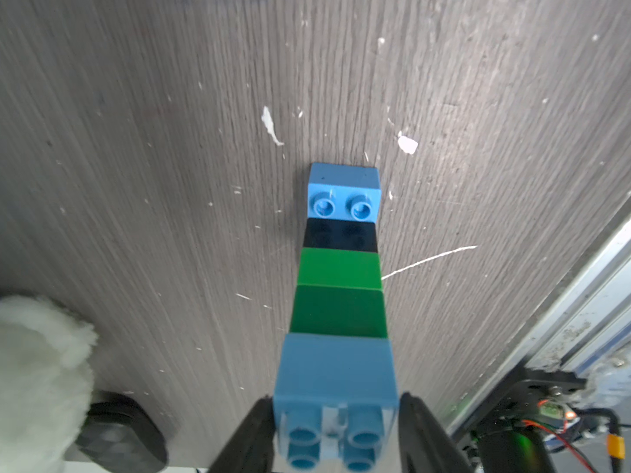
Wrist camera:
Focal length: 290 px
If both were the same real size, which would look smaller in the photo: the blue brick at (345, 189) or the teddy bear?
The teddy bear

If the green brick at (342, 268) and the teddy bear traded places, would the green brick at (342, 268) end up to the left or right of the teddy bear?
Left

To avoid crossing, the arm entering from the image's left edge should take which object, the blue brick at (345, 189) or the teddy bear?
The teddy bear

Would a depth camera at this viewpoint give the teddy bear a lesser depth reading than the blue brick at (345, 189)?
No

